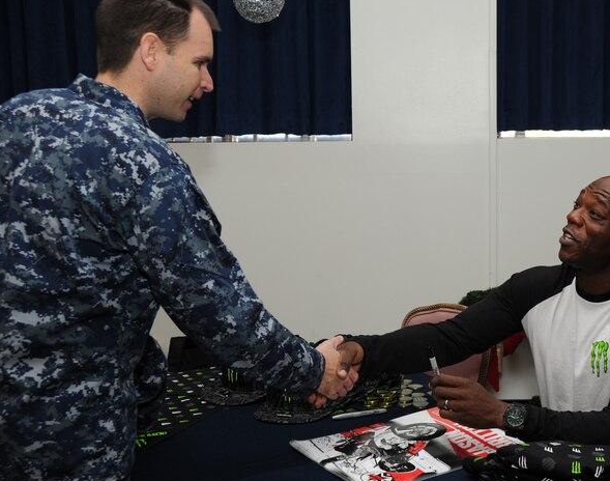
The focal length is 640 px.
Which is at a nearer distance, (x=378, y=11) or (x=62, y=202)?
(x=62, y=202)

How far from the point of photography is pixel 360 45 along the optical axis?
360 cm

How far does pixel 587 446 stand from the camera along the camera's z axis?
46.1 inches

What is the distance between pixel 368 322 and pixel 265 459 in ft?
7.80

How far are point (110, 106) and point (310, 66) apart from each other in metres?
2.59

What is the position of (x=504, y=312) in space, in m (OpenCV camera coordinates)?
(0.61, 0.22, 1.91)

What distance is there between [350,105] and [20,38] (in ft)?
6.32

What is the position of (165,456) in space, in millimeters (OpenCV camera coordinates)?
(-319, 494, 1461)

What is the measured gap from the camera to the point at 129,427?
1263 mm

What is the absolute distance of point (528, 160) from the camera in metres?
3.62

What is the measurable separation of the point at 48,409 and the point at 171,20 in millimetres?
846

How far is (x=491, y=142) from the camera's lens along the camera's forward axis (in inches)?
142

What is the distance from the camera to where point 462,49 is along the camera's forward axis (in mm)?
3568

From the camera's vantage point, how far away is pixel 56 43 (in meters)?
3.73

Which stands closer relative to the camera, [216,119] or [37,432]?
[37,432]

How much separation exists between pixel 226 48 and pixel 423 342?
2.44m

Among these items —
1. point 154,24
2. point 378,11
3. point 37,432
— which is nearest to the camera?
point 37,432

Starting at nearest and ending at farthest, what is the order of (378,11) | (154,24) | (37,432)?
(37,432), (154,24), (378,11)

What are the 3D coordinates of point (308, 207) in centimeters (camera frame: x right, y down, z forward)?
(2, -19, 371)

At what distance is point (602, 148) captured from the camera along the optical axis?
3.59 meters

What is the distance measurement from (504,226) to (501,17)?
1.19 m

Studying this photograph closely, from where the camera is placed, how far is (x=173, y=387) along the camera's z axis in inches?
75.2
